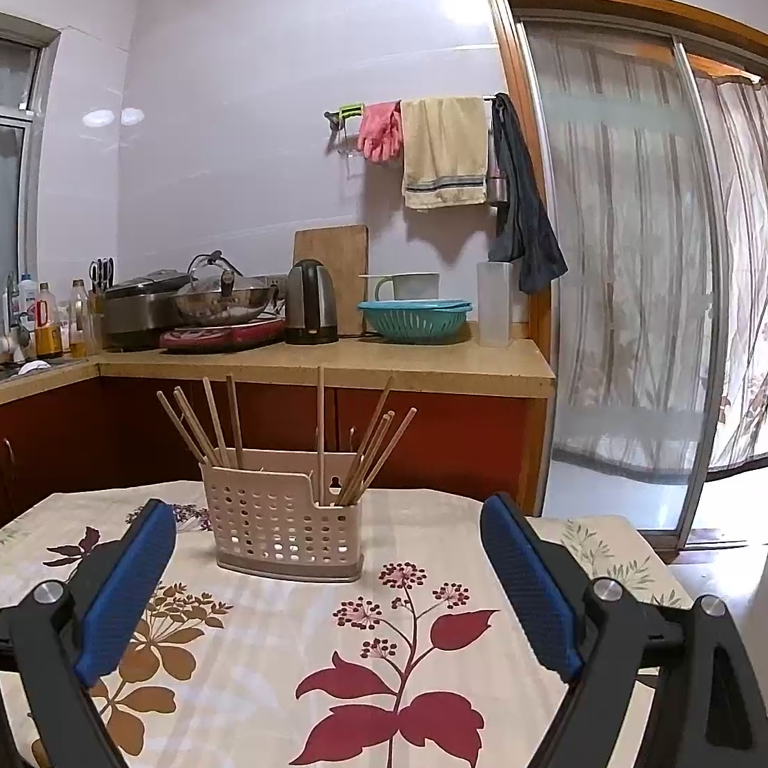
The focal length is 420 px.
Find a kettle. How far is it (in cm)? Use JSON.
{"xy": [312, 309], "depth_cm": 110.7}
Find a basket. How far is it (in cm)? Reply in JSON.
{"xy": [270, 527], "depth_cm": 46.3}
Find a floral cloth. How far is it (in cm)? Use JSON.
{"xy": [389, 695], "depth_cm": 29.5}
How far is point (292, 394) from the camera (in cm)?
85.9
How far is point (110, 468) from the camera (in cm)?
112.4
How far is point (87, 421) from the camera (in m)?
1.05
